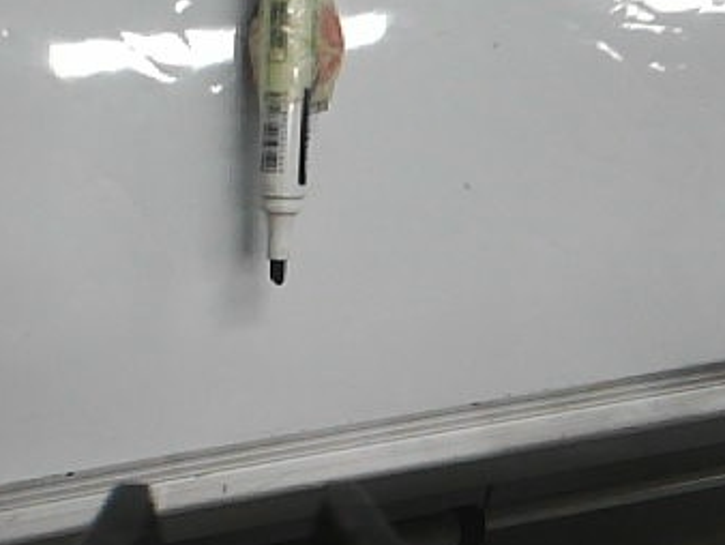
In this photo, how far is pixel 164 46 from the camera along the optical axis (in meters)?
0.311

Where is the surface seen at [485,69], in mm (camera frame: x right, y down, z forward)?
(39, -65, 346)

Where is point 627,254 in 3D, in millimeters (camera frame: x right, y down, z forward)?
(89, -6, 375)

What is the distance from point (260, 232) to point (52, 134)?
7.1 cm

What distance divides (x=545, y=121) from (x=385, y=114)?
0.056 m

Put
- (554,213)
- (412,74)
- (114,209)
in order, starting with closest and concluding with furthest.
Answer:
1. (114,209)
2. (412,74)
3. (554,213)

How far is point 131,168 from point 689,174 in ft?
0.625

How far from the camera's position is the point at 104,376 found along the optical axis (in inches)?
12.70

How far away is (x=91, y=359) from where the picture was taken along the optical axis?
32.0 centimetres

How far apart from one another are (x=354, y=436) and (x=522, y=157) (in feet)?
0.352

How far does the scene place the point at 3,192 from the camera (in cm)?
30.2

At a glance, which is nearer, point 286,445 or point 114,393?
point 114,393

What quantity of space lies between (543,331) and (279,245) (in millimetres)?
109

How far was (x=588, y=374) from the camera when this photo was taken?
0.380m

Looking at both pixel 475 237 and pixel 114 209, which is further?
pixel 475 237

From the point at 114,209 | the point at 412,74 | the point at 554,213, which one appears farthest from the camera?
the point at 554,213

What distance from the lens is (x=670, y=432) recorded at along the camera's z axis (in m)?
0.394

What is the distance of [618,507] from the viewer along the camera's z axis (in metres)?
0.511

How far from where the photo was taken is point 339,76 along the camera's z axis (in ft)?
1.087

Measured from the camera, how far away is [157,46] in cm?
31.1

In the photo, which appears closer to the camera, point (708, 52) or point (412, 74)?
point (412, 74)

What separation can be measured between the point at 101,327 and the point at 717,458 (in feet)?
1.004

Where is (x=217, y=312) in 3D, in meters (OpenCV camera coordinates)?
(-0.046, 0.013, 0.331)
